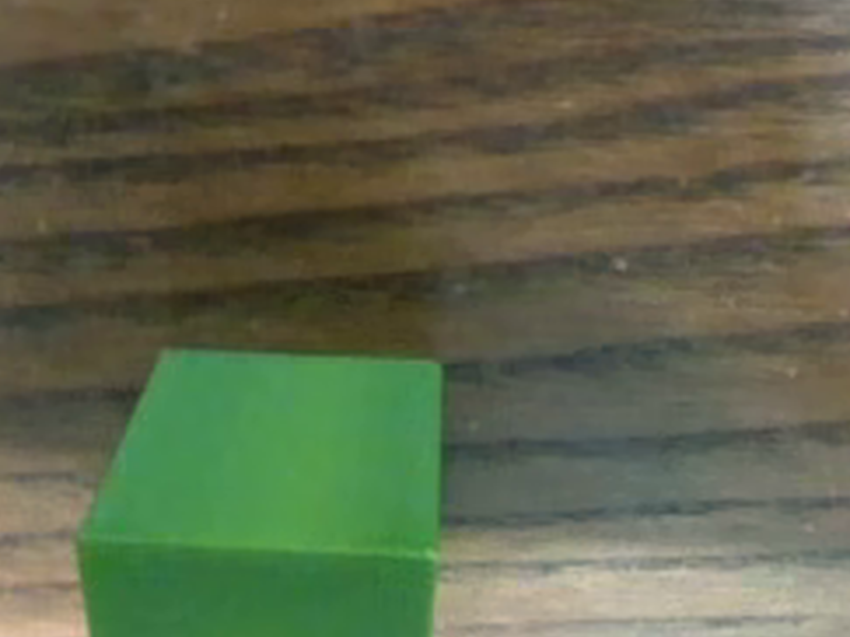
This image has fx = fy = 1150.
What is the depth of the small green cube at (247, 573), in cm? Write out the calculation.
Real size ≈ 2.6 cm
Opposite edges: (77, 565), (433, 582)
Size in the image = sqrt((433 - 77)^2 + (582 - 565)^2) = 356 px
Depth = focal length * real size / size in the image = 1150 * 2.6 / 356 = 8.4 cm
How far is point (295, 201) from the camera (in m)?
0.098
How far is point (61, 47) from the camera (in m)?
0.093
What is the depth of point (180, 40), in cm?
9.3
